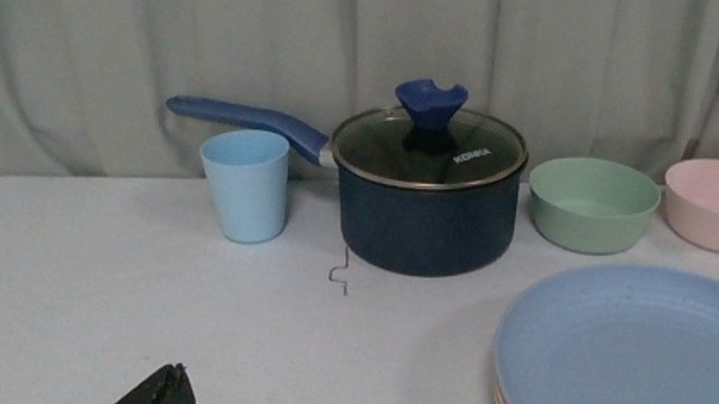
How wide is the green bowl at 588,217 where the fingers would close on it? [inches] 4.4 in
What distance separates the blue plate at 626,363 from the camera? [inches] 18.4 in
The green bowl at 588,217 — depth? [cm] 58.2 cm
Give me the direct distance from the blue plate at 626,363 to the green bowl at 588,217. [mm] 154 mm
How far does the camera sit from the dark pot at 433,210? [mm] 531 mm
